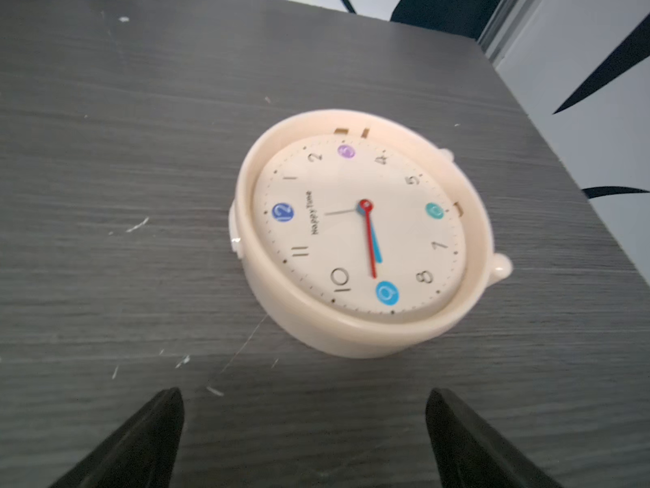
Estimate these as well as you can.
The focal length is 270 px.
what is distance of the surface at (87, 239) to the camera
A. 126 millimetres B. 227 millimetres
A
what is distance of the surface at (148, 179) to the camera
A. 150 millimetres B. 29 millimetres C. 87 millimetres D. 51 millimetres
A
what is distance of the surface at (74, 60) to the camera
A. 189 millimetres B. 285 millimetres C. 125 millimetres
A
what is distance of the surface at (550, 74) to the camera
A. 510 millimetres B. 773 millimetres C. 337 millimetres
C
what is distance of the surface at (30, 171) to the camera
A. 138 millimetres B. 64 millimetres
A
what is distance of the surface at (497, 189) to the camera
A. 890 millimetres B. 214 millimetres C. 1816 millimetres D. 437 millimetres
B
